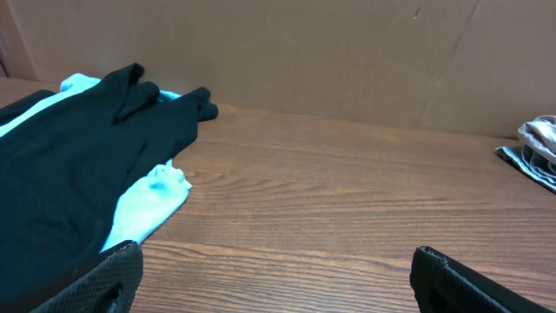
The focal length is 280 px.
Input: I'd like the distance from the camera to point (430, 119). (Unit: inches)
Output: 24.9 in
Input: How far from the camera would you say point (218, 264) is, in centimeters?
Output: 27.5 cm
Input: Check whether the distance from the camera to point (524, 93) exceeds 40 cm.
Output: yes
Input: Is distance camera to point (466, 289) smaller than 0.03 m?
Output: no
